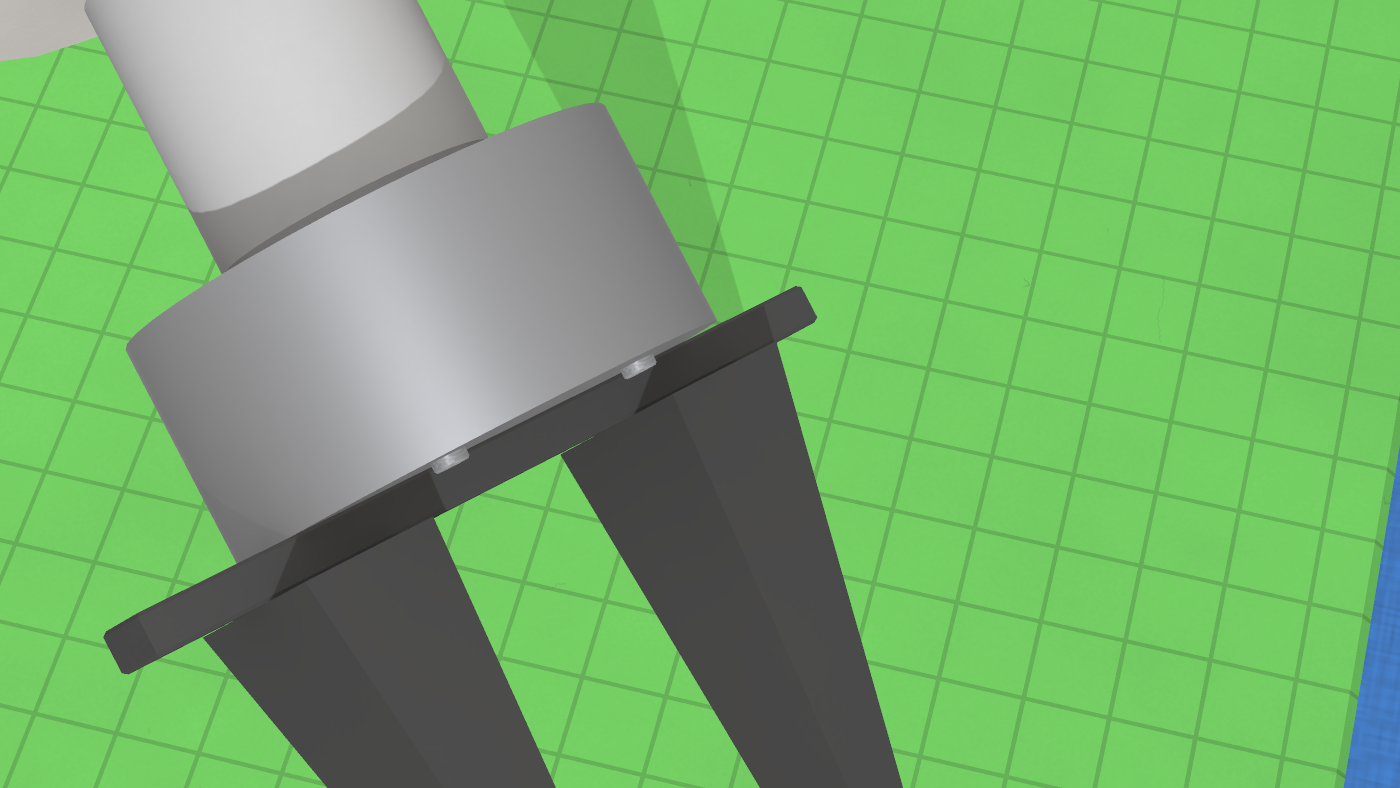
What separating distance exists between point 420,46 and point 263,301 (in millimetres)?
46

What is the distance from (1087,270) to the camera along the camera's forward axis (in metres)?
0.637

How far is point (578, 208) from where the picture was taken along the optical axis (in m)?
0.378

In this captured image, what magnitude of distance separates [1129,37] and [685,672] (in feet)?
0.601

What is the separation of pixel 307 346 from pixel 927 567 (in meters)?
0.257

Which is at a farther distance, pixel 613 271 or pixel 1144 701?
pixel 1144 701

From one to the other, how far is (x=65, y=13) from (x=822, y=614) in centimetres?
13.3

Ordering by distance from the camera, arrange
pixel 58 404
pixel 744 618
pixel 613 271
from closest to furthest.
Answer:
pixel 613 271, pixel 744 618, pixel 58 404

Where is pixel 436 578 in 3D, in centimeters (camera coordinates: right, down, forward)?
(-3.3, 2.3, 37.5)

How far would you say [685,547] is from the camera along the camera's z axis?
0.414 metres

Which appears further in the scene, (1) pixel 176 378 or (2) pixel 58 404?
(2) pixel 58 404

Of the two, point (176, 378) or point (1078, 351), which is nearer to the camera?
point (176, 378)

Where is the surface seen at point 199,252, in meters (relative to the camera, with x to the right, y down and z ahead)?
(-0.108, -0.030, 0.642)

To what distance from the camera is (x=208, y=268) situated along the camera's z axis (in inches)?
25.19

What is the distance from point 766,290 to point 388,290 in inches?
10.83

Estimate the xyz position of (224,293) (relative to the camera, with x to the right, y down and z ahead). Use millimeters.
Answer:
(-59, -12, 370)

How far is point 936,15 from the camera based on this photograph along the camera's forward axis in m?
0.671

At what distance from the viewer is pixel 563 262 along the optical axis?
373mm

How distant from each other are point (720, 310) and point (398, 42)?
0.249 m

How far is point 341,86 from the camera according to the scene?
38.3 cm

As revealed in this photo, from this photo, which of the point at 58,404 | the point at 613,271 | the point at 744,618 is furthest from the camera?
the point at 58,404

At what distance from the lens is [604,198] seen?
0.382 meters

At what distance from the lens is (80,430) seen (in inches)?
24.44
